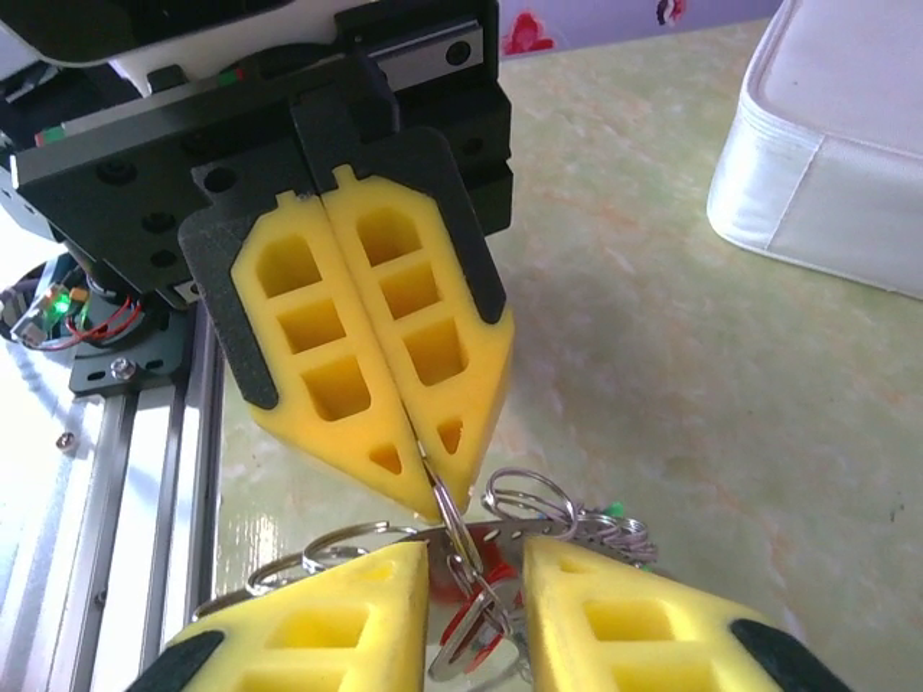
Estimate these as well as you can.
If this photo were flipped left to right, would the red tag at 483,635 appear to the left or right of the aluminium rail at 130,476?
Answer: left
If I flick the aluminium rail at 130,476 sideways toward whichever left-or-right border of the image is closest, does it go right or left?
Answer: left
